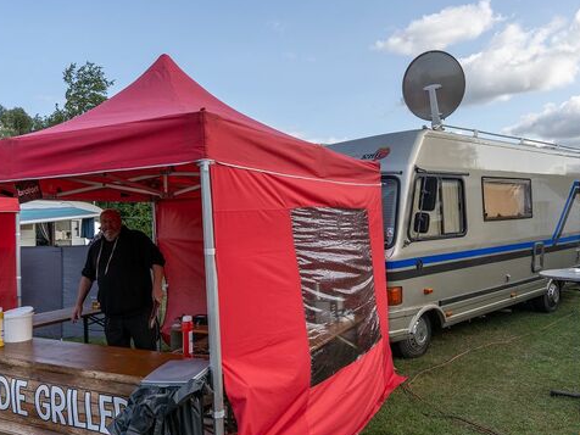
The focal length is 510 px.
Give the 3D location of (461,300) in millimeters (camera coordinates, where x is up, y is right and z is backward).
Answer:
(-1051, 2172, -6302)

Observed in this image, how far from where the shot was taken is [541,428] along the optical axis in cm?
396

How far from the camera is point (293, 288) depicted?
129 inches

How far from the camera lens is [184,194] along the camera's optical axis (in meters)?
5.93

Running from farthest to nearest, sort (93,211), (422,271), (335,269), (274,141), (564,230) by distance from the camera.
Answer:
(93,211) → (564,230) → (422,271) → (335,269) → (274,141)

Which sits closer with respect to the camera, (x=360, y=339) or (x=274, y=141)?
(x=274, y=141)

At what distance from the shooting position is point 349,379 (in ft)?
12.6

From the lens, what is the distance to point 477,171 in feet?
21.4

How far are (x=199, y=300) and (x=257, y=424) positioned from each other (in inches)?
131

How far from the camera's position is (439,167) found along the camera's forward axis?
5984 mm

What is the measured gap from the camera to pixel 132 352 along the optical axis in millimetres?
3732

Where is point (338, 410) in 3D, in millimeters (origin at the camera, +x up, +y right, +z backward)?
(-1382, 346, -3600)

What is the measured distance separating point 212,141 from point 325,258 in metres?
1.46

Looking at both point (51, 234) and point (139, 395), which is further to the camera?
point (51, 234)

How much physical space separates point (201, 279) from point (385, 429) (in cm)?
284

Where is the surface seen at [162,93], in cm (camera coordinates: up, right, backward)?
(92, -94, -383)

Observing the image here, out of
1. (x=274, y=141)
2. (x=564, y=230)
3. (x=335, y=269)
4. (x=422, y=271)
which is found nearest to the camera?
(x=274, y=141)

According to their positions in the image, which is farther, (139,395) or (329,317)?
(329,317)

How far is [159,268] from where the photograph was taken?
4.55 metres

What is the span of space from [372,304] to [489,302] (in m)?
3.06

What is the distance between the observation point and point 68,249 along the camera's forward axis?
7.95 meters

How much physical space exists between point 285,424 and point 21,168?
7.37ft

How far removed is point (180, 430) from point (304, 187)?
1714 millimetres
